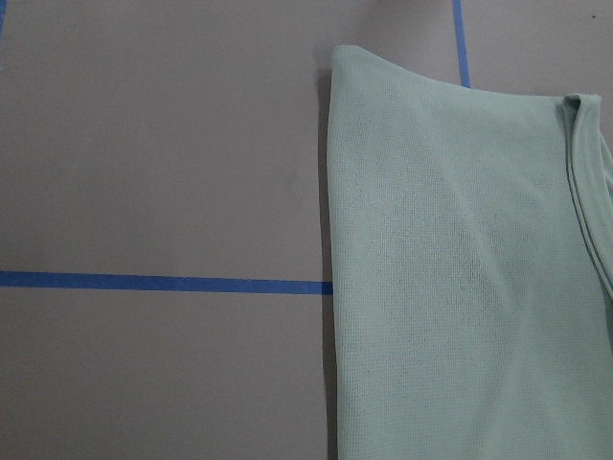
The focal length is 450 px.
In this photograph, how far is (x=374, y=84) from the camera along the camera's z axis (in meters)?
0.391

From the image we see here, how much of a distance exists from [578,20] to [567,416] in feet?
1.383

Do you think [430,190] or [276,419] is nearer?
[276,419]

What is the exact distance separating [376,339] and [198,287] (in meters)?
0.137

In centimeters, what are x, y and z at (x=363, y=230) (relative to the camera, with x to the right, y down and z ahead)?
(4.5, -0.2, 35.7)

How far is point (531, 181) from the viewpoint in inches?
16.51

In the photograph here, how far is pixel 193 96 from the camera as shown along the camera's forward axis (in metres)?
0.350

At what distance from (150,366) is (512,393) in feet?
0.914

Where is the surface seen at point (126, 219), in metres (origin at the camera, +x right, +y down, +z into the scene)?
(-0.127, -0.009, 0.313)

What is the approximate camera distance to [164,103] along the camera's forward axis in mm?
342

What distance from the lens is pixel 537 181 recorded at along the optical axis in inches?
16.60

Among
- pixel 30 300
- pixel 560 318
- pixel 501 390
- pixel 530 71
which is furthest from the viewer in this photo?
pixel 530 71

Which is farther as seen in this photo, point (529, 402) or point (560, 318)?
point (560, 318)

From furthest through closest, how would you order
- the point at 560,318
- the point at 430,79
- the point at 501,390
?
the point at 430,79 > the point at 560,318 > the point at 501,390

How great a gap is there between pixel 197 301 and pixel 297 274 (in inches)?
2.96

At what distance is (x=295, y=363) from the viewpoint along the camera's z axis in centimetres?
32.0

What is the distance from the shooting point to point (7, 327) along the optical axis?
278mm

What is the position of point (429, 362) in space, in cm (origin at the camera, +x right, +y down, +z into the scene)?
(9.5, 10.0, 34.4)

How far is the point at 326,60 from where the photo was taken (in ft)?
1.288

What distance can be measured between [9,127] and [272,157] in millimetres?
185

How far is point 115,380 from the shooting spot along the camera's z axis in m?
0.287

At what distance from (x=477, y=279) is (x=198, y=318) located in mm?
229

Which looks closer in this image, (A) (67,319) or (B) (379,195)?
(A) (67,319)
